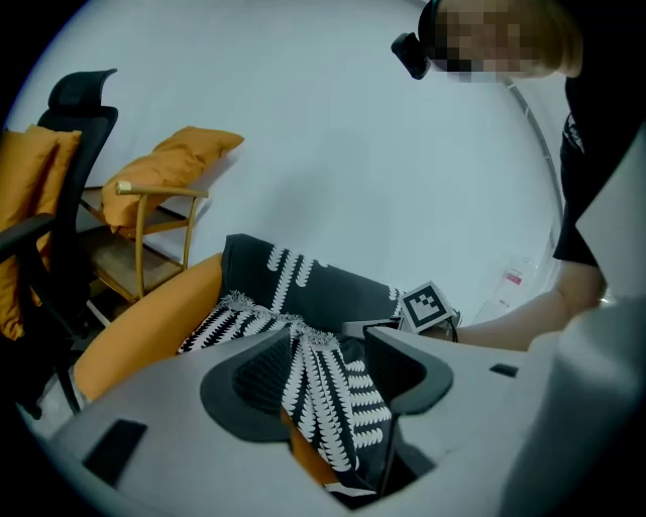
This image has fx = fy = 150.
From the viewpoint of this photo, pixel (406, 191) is 60.5cm away.
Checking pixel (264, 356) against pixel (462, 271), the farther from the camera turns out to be pixel (462, 271).
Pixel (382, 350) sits 8.5cm from the camera.
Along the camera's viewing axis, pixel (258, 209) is 57.9cm out.
